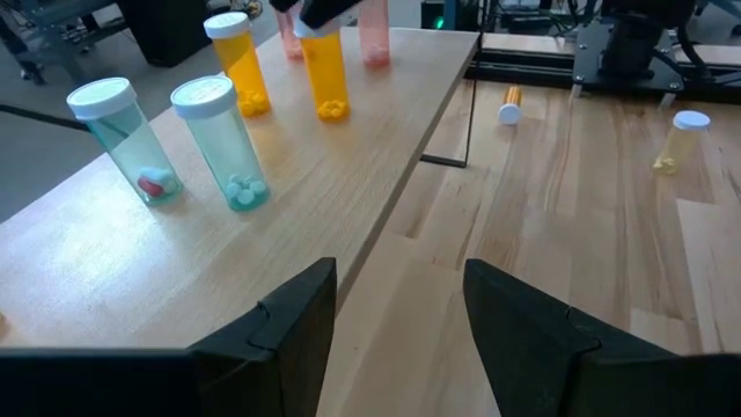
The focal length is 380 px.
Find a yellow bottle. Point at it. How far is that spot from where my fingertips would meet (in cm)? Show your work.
Where the fingertips would meet: at (407, 277), depth ≈ 11.0 cm
Yellow bottle: at (690, 126), depth ≈ 34.7 cm
Forward = object depth − fingertip depth = 34.7 − 11.0 = 23.7 cm
Right of the fingertips ≈ 28.7 cm
Down from the fingertips ≈ -9.8 cm
Total distance = √(forward² + right² + down²) = √(23.7² + 28.7² + (-9.8)²) = 38.5 cm
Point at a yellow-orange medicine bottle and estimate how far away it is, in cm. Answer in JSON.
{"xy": [227, 27], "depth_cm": 22.0}
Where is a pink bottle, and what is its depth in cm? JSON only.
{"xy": [379, 59], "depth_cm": 29.6}
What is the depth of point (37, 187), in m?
1.973
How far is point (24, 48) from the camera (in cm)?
293.5
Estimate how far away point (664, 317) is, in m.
0.279
